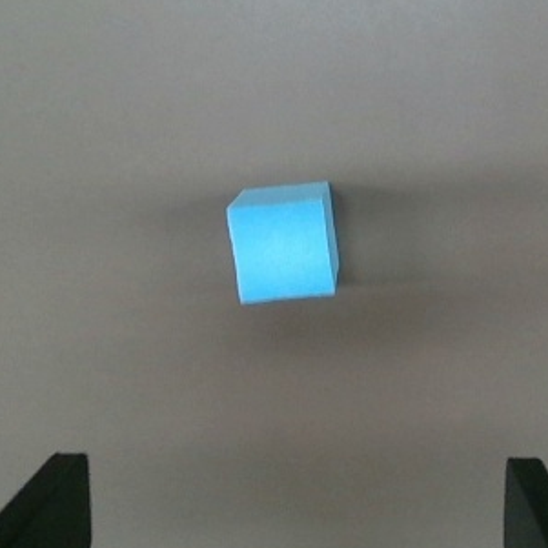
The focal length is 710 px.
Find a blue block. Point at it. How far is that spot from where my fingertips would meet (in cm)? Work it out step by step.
Where the fingertips would meet: at (300, 471), depth ~ 16.4 cm
Blue block: at (279, 224), depth ~ 41.3 cm
Forward = object depth - fingertip depth = 41.3 - 16.4 = 24.9 cm
Right of the fingertips ~ -2.8 cm
Down from the fingertips ~ -5.0 cm
Distance = sqrt(forward**2 + right**2 + down**2) = sqrt(24.9**2 + (-2.8)**2 + (-5.0)**2) = 25.6 cm
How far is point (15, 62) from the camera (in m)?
0.462
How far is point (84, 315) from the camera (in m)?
0.506
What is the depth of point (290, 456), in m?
0.529
